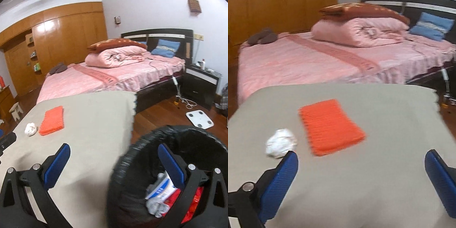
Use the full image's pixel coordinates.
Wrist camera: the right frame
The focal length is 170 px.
Q: Compare the depth of the beige table at pixel column 361, row 205 and the wooden wardrobe at pixel column 261, row 1; which is closer to the camera?
A: the beige table
Q: Compare the depth of the crumpled white paper ball at pixel column 281, row 143 and the orange cloth at pixel column 330, row 127. Which is farther?
A: the orange cloth
Q: Give your best guess for how wide the orange cloth at pixel column 330, row 127 is.
A: 0.095m
